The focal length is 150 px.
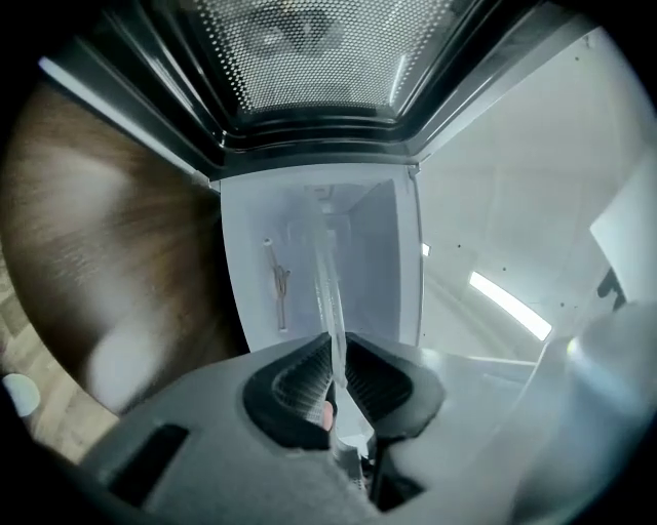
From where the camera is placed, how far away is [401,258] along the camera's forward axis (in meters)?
0.18

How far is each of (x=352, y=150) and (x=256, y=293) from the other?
18.8 cm

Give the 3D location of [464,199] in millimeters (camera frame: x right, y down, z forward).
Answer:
(2599, -1208, 2394)

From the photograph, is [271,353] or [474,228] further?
[474,228]

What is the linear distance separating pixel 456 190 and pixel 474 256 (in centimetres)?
141.3

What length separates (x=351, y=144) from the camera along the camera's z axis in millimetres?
122

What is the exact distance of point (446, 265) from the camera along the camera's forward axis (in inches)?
119.74

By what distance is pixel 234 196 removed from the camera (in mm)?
154

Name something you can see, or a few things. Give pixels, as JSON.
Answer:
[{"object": "plate", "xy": [326, 271]}]

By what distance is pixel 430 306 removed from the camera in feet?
11.49

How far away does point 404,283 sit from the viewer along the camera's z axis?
0.599ft

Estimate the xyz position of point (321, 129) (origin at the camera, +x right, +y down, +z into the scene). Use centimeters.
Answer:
(-0.9, -11.5, 11.2)

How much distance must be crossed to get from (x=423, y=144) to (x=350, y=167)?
81 mm

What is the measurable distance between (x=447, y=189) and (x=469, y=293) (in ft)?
7.39

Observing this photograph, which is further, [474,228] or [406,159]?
[474,228]

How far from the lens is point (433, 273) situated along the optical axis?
3.43 metres

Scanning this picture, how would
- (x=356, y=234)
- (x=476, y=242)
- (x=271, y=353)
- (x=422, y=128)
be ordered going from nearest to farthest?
(x=271, y=353), (x=422, y=128), (x=356, y=234), (x=476, y=242)

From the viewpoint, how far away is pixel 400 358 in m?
0.07
